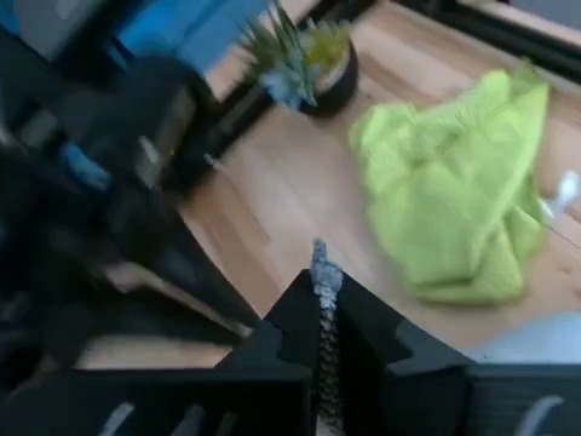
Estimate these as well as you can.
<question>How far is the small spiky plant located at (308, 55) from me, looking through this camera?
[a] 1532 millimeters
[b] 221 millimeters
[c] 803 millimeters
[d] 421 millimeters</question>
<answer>d</answer>
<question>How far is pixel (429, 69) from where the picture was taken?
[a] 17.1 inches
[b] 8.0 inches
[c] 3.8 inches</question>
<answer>a</answer>
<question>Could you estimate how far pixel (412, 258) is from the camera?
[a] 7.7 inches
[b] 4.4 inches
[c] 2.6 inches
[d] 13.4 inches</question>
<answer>d</answer>
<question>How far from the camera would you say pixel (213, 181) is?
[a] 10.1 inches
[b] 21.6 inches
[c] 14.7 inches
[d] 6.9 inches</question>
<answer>b</answer>
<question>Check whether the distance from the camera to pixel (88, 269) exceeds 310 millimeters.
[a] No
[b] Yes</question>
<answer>a</answer>
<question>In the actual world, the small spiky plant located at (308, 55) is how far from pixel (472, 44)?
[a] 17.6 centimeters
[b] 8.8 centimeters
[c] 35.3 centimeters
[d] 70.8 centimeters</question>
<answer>a</answer>
